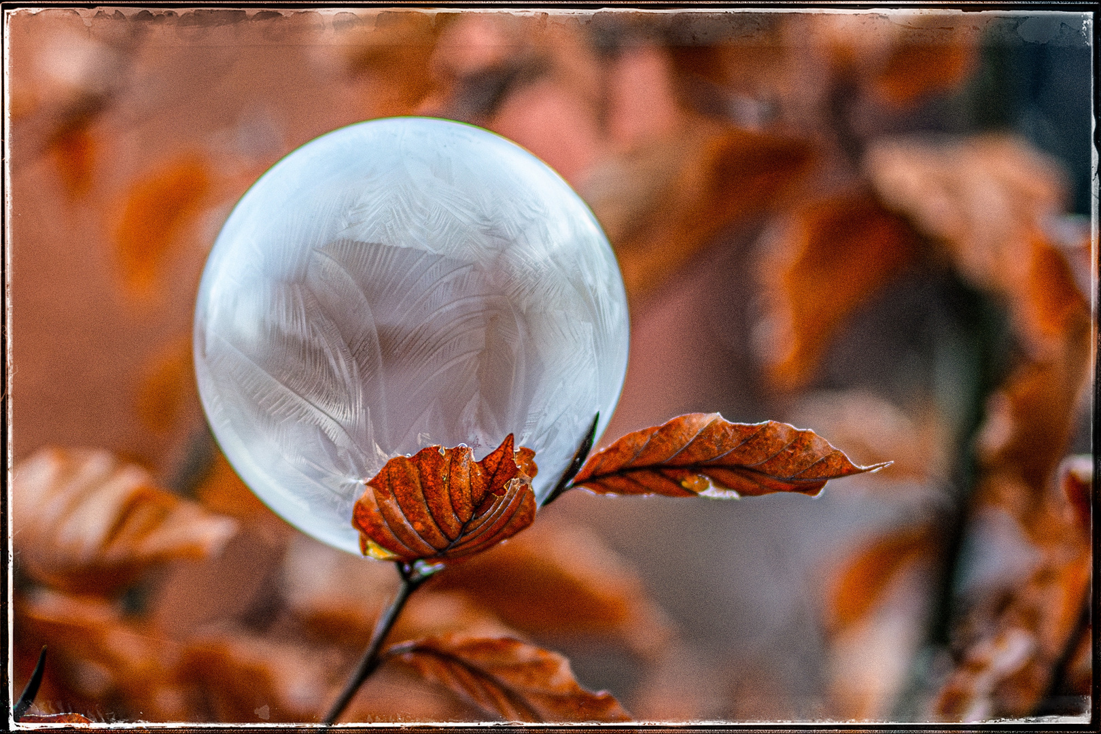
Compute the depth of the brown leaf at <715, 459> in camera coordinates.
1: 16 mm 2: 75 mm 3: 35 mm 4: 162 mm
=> 4
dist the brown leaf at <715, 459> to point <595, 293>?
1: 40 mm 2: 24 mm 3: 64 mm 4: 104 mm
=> 1
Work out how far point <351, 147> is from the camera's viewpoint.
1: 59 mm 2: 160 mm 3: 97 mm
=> 2
